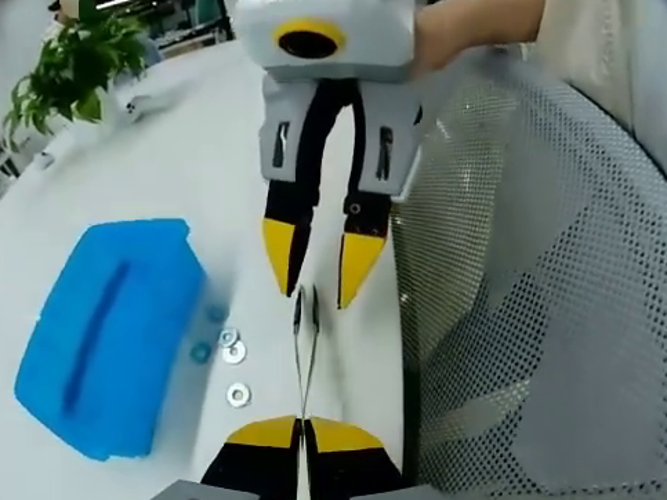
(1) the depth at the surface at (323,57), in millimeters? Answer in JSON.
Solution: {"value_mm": 100}
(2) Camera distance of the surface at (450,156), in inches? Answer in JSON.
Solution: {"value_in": 9.6}
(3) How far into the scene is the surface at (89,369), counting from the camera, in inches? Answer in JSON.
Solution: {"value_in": 6.3}
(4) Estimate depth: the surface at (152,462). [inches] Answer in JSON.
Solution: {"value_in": 4.9}
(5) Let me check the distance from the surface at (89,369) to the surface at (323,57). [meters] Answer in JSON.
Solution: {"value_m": 0.269}
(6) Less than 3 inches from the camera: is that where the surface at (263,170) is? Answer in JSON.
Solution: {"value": false}
